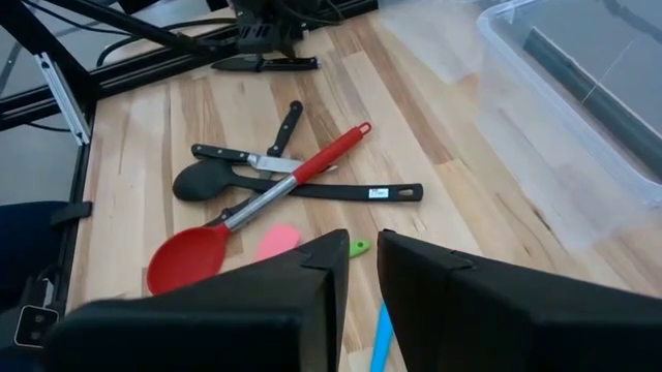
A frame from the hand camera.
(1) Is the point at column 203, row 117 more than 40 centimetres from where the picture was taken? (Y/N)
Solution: Y
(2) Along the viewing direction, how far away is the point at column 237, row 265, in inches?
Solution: about 16.3 inches
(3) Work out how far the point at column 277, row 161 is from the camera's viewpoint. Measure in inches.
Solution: about 18.8 inches
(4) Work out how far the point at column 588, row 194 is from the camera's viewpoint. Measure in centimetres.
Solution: about 28.8 centimetres
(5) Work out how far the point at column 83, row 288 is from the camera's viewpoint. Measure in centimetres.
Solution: about 42.5 centimetres
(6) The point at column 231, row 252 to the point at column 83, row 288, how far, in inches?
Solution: about 7.7 inches
